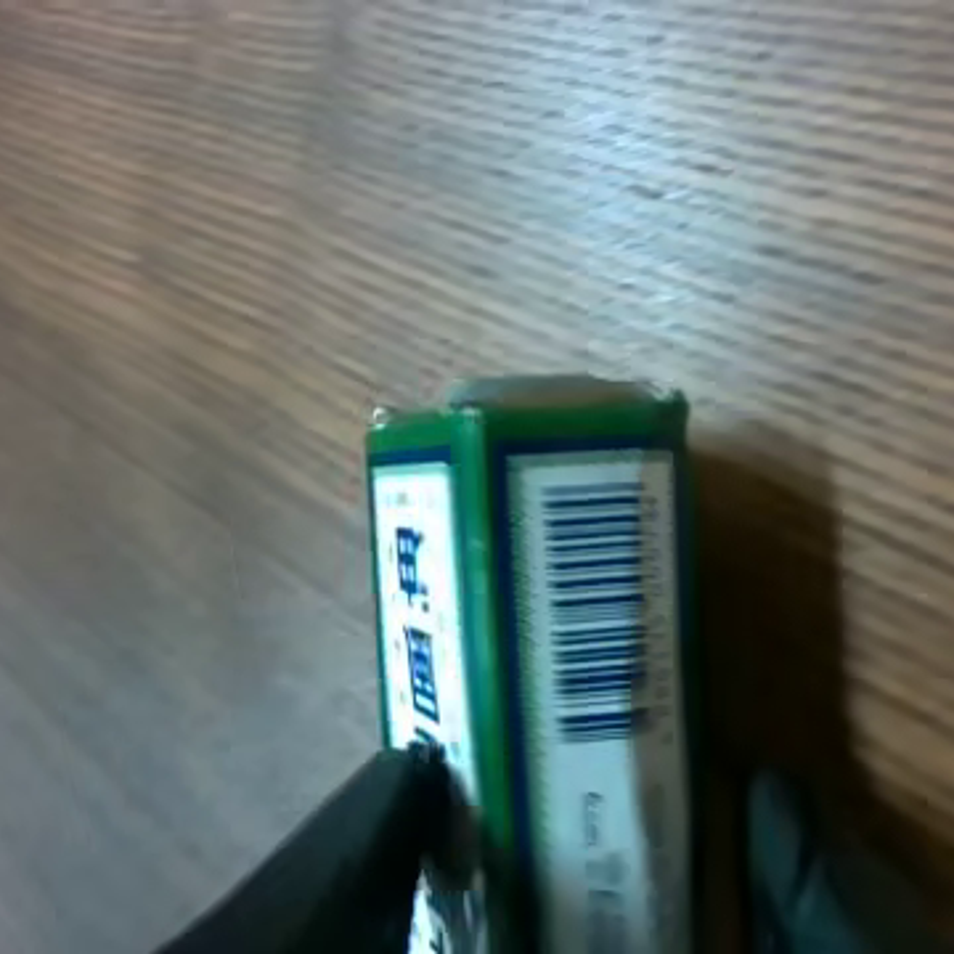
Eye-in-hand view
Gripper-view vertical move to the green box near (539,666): Up
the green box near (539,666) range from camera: 3.0 in
